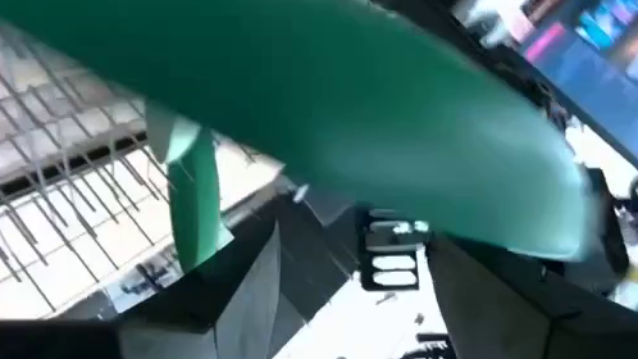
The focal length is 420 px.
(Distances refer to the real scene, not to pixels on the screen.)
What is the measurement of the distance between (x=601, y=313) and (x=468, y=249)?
2.7 cm

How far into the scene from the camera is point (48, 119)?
0.499m

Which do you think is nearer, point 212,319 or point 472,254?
point 212,319

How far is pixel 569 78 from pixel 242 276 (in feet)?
3.128

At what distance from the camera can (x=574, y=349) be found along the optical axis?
0.181 feet

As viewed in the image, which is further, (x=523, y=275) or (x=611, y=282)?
(x=611, y=282)

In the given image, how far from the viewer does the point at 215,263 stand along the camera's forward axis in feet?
0.253

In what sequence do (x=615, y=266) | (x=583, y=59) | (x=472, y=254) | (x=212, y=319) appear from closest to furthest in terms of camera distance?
(x=212, y=319) < (x=472, y=254) < (x=615, y=266) < (x=583, y=59)

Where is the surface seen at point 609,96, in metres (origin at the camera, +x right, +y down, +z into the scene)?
(0.592, -0.169, 0.837)

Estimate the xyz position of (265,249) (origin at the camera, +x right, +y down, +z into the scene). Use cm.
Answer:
(-1.1, 1.4, 8.6)

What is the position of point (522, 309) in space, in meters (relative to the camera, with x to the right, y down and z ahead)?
(0.032, 0.021, 0.066)

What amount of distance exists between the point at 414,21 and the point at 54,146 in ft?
1.756

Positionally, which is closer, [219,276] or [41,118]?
[219,276]

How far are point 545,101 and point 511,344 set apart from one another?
1.721 ft

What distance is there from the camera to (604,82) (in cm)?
85.1

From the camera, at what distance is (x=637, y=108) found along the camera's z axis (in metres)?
0.839

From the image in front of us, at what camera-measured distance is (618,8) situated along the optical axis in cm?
97.0

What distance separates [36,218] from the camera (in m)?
0.646

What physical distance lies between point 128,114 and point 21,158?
0.501 ft

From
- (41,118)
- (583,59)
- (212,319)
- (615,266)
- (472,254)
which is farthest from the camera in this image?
(583,59)

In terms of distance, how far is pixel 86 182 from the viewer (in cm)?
67.2

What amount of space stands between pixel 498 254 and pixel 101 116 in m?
0.604

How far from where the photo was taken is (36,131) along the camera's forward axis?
19.69 inches
